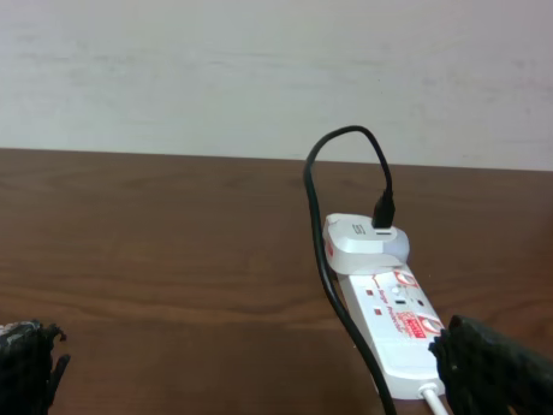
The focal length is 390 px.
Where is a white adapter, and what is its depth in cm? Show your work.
Position in the image: (394, 318)
Edges: (353, 215), (424, 390)
Size in the image = √((424 - 353)² + (390 - 215)²) = 189 px
Actual size ≈ 15.1 cm
Distance from the camera = focal length · actual size / size in the image = 390 · 15.1 / 189 = 31.2 cm
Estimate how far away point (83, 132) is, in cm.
60.1
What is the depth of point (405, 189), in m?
0.534
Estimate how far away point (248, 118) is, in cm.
59.0
